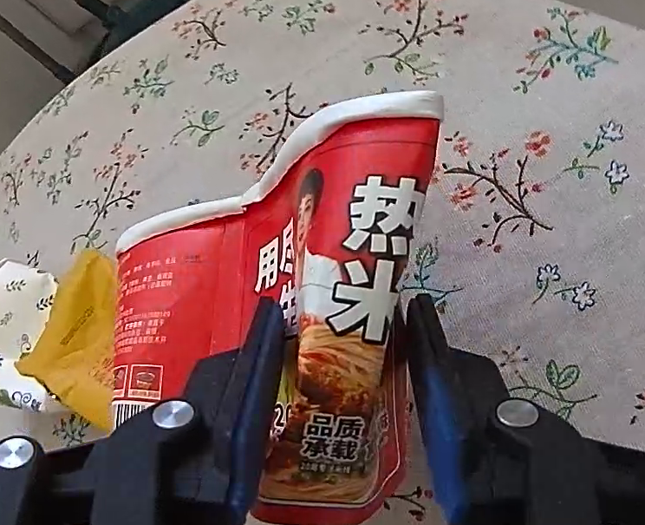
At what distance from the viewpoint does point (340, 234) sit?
0.097m

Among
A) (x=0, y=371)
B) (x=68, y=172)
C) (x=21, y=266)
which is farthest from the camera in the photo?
(x=68, y=172)

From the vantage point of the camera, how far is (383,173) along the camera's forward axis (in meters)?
0.096

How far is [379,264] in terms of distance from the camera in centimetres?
9.5

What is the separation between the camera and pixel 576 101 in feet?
0.630

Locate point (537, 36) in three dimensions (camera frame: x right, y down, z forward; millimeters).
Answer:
(99, -102, 217)

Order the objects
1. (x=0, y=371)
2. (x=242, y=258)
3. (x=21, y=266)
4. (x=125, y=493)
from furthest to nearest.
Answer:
(x=21, y=266) → (x=0, y=371) → (x=242, y=258) → (x=125, y=493)

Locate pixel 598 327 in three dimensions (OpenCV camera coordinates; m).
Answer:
(0.091, 0.024, 0.161)

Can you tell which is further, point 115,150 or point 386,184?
point 115,150

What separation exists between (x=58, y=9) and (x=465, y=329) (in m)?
0.989

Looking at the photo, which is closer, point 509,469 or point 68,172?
point 509,469

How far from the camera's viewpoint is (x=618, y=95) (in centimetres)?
18.2

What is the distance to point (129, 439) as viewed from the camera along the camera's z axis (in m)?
0.074

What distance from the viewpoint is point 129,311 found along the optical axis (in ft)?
0.535

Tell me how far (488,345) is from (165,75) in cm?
25.5

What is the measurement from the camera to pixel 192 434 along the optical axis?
7.8 centimetres

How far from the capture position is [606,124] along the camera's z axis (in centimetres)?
18.1

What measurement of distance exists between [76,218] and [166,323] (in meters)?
0.198

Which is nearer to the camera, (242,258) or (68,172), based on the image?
(242,258)

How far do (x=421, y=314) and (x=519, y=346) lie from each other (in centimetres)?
8.2

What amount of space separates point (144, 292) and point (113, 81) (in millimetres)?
240

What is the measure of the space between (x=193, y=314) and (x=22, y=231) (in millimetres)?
265

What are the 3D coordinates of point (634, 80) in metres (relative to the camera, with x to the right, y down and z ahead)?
(0.126, -0.070, 0.180)
